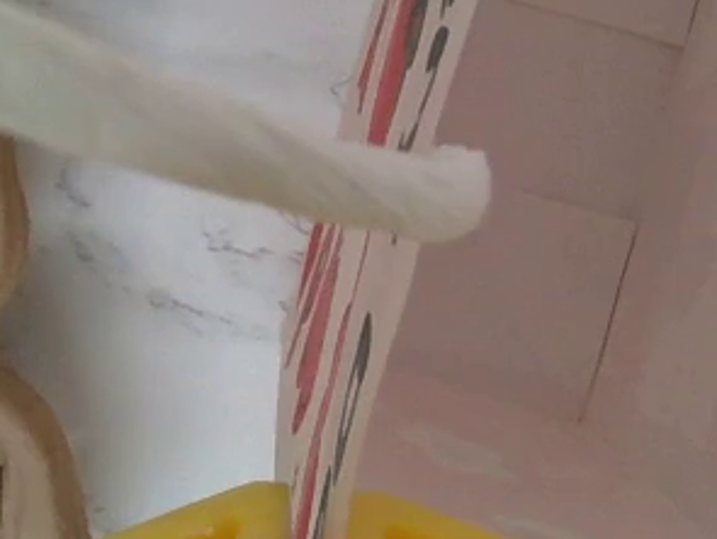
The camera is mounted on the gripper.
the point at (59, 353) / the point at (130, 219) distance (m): 0.05
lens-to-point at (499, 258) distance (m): 0.34
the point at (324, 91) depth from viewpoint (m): 0.33
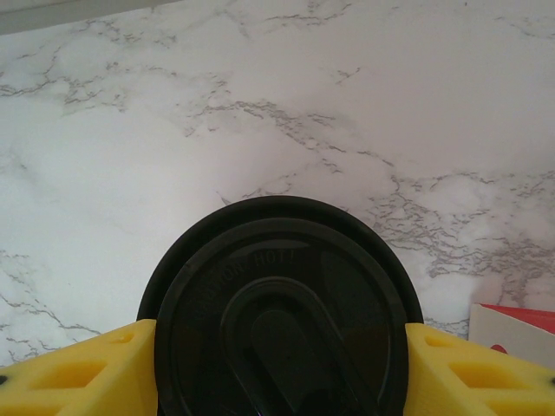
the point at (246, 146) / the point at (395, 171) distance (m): 0.08
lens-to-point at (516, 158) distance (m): 0.17
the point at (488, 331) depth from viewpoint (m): 0.15
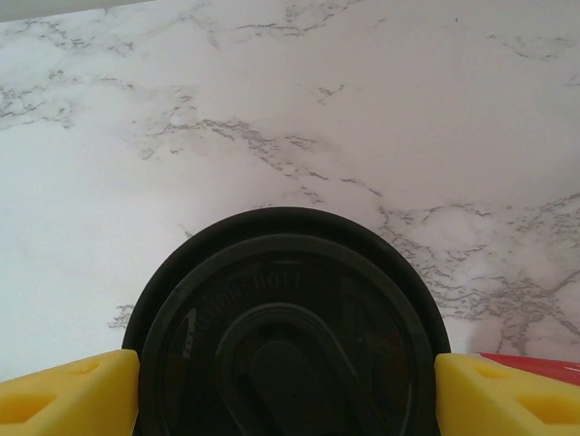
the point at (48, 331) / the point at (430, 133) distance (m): 0.21
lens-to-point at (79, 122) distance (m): 0.20
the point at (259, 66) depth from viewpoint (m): 0.19
